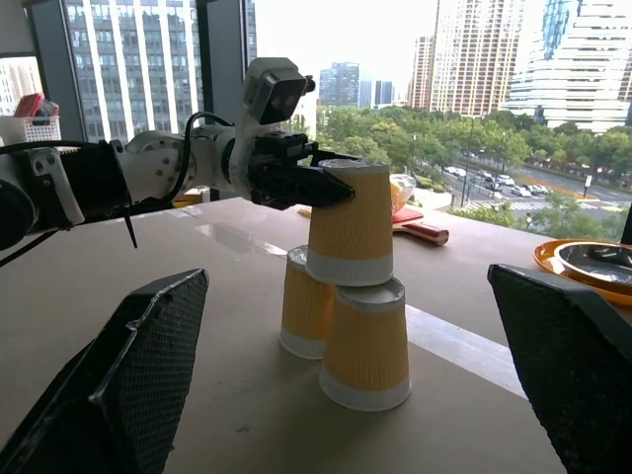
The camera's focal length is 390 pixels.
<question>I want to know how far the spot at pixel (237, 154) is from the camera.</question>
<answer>32.8 centimetres</answer>
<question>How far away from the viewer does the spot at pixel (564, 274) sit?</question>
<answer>48.6 centimetres</answer>
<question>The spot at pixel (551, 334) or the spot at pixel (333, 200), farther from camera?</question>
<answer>the spot at pixel (333, 200)</answer>
